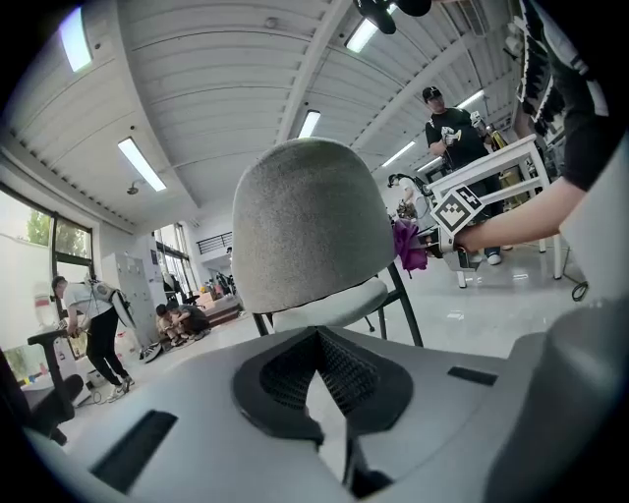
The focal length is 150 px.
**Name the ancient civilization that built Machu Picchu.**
Machu Picchu was built by the Inca civilization.

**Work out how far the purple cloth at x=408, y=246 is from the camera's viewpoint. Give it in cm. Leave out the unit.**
32.9

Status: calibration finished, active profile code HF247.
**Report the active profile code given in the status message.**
HF247

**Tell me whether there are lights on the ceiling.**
Yes, there are.

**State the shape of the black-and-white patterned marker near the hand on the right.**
Square

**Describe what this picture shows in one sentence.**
A fisheye view past a gripper shows a grey chair in a bright indoor workspace, with several people around and an arm reaching in from the right.

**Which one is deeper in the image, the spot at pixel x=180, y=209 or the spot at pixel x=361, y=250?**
spot at pixel x=180, y=209

